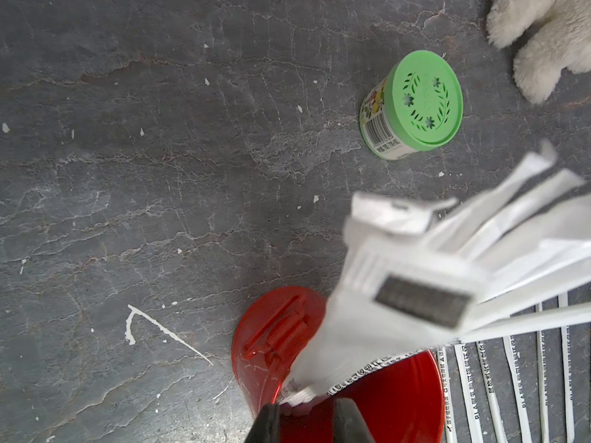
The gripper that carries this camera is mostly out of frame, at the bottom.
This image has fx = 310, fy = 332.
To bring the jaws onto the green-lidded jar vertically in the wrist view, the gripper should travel 0.07 metres up.
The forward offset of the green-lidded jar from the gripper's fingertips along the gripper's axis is 0.19 metres.
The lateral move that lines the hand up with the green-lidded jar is 0.08 metres to the right.
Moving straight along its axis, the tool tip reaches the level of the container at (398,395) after 0.06 metres.
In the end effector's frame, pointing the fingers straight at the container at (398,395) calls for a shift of 0.05 metres to the right and 0.06 metres down.
